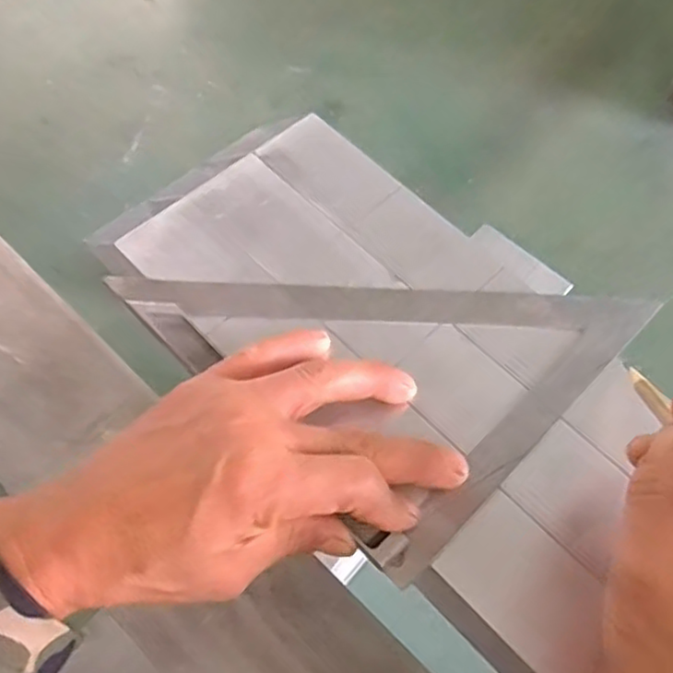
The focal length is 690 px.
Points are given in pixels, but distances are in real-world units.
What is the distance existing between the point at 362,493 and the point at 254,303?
0.430ft

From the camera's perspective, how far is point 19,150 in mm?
1046

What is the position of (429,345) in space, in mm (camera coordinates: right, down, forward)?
(48, 5, 360)

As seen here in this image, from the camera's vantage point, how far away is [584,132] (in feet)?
3.818

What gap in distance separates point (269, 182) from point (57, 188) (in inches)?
30.19

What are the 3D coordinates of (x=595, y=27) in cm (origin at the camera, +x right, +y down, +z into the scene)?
(48.2, -57.7, 127.2)

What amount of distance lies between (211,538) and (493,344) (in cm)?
17.9

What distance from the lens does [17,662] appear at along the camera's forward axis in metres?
0.257

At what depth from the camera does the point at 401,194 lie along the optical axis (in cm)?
40.4

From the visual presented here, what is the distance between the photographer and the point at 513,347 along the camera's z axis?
14.19 inches

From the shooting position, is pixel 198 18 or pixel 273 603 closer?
pixel 273 603

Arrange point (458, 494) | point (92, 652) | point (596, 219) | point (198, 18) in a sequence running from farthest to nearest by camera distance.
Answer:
point (198, 18) → point (596, 219) → point (92, 652) → point (458, 494)

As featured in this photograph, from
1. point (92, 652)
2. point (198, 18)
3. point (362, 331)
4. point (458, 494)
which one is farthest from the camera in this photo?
point (198, 18)

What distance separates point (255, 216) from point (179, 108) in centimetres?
83.0

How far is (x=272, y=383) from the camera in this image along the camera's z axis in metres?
0.309

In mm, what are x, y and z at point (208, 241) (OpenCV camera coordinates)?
(-71, -53, 381)

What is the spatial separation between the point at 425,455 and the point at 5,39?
3.811 feet

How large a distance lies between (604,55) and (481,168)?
36.3 centimetres

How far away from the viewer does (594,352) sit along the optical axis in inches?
14.23

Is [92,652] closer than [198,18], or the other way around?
[92,652]

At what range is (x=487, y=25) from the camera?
1.255 metres

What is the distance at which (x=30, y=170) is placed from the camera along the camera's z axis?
1046 millimetres

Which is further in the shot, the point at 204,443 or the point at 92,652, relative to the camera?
the point at 92,652
